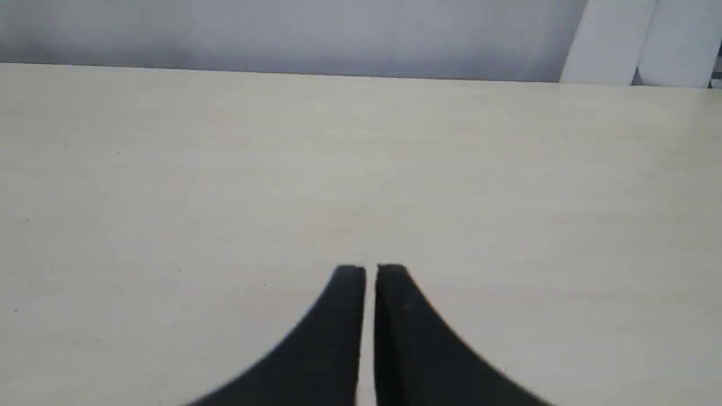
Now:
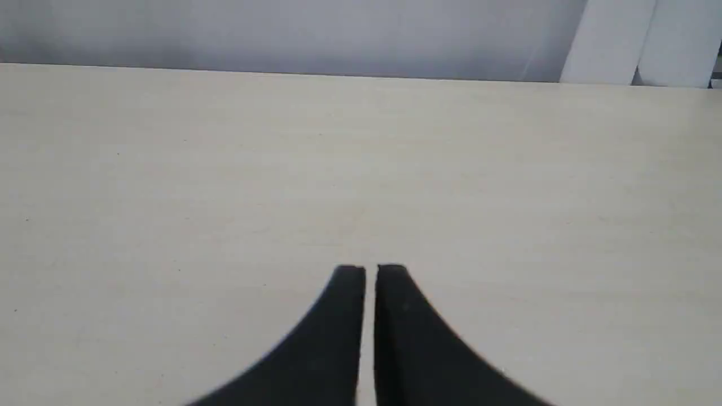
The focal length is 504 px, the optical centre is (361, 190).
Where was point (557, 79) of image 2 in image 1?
[557, 79]
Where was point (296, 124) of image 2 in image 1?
[296, 124]
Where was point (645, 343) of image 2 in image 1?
[644, 344]
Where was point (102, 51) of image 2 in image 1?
[102, 50]
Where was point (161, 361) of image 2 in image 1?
[159, 361]
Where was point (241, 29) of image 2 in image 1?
[241, 29]
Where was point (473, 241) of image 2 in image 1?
[472, 241]
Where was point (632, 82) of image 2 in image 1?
[632, 82]
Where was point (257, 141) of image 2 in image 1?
[257, 141]
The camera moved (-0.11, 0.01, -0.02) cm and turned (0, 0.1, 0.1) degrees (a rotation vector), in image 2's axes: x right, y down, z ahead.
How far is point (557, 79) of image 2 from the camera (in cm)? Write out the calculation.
Match in image 1: (557, 79)
Lens distortion: small
Corrected for the turn = (557, 79) rotated by (0, -0.1, -0.1) degrees = (556, 79)
Disparity in x = 556 - 557 = -1 px, too small to triangulate
Estimated depth ≈ 71.9 cm
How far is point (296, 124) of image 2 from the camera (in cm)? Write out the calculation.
Match in image 1: (296, 124)
Lens distortion: small
Corrected for the turn = (296, 124) rotated by (0, -0.1, -0.1) degrees = (295, 124)
Disparity in x = 295 - 296 = -1 px, too small to triangulate
Estimated depth ≈ 55.6 cm
